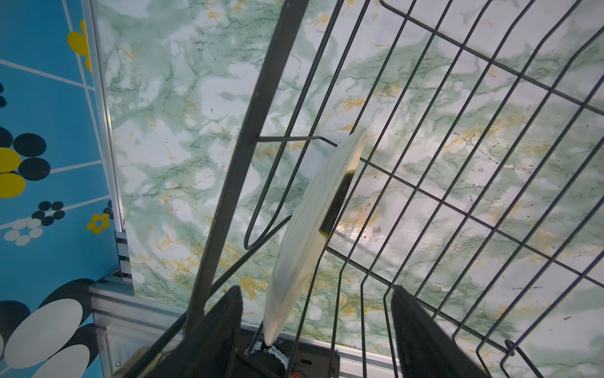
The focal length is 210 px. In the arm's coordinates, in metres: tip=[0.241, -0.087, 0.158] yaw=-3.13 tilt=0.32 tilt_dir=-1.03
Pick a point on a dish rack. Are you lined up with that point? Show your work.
Dish rack: at (254, 129)
Going straight down, the gripper lands at: (334, 197)
Offset right in the image: about -0.027 m
Offset up in the image: about 0.069 m
Image right, in the arm's axes = (cos(yaw), sin(yaw)) = (cos(-3.13), sin(-3.13)) = (-1.000, -0.012)
Image up, in the arm's axes = (-sin(yaw), cos(yaw)) = (0.012, -1.000)
Move = offset right * image right + offset up * image up = -0.027 * (-1.000, -0.012) + 0.069 * (0.012, -1.000) = (0.028, -0.069) m
New position = tip + move = (0.241, -0.087) + (0.028, -0.069) = (0.269, -0.156) m
Length of the move = sqrt(0.028^2 + (-0.069)^2) = 0.074 m
Lined up (within 0.02 m)? 0.074 >= 0.02, so no
